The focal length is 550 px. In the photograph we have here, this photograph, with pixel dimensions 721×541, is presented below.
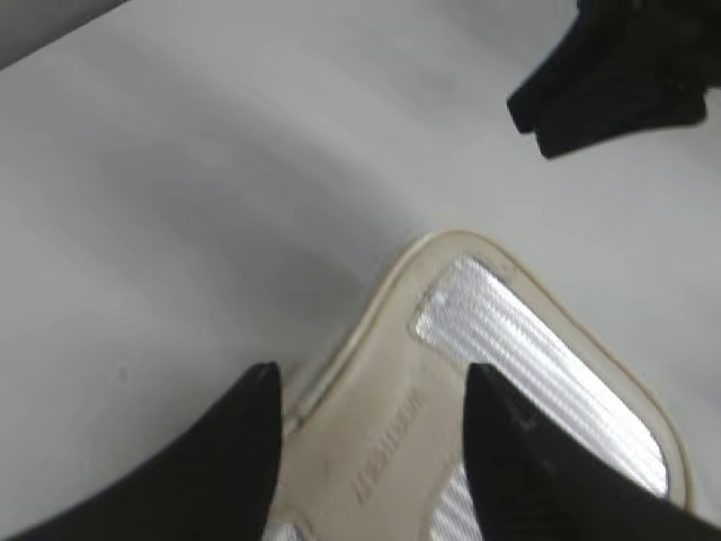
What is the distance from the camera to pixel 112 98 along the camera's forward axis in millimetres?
403

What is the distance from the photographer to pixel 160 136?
39.6cm

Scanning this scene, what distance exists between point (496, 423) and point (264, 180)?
32.8 cm

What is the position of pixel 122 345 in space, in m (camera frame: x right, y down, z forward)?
(-0.135, 0.053, 0.316)

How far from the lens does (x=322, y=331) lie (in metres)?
0.351

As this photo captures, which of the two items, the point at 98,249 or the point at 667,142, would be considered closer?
the point at 98,249

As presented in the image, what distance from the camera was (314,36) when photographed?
49.4 cm

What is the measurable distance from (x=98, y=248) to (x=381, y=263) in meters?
0.182

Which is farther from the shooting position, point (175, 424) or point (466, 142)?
point (466, 142)

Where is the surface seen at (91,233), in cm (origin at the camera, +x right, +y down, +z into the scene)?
(-16.7, -1.1, 34.6)

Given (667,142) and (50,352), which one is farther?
(667,142)

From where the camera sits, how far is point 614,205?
0.483m

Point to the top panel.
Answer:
(383, 451)

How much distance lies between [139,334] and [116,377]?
0.088ft

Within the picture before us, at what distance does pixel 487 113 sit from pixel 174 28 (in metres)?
0.275

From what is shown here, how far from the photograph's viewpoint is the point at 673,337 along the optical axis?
0.425 meters

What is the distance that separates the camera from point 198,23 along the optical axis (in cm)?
46.4

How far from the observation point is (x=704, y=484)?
36.8 cm
